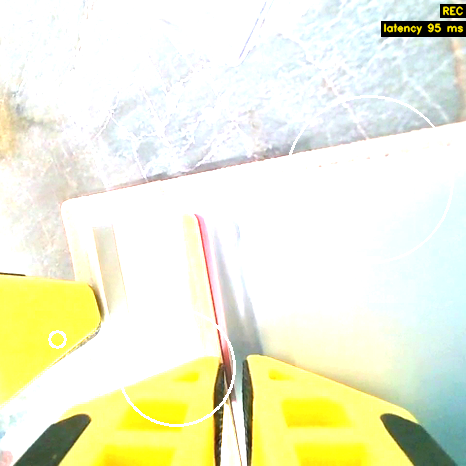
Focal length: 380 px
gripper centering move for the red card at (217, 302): left 0.4 centimetres and up 1.7 centimetres
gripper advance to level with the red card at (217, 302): 0.5 centimetres
